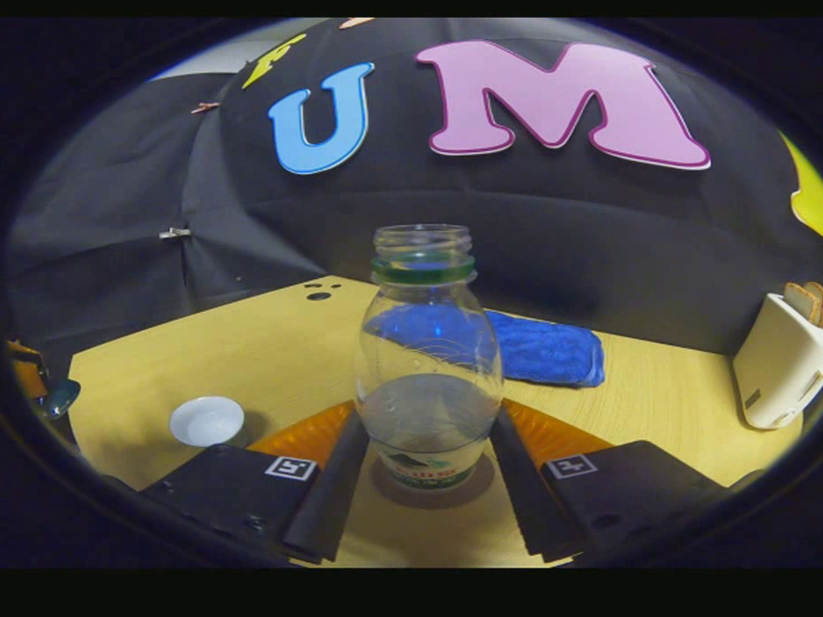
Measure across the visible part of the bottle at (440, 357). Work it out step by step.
Real span ≈ 5.8 cm
Edge pixels: (355, 357), (499, 357)
Span in pixels = 499 − 355 = 144 px
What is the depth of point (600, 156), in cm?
25.9
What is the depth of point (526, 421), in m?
0.116
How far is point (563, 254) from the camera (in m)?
0.393
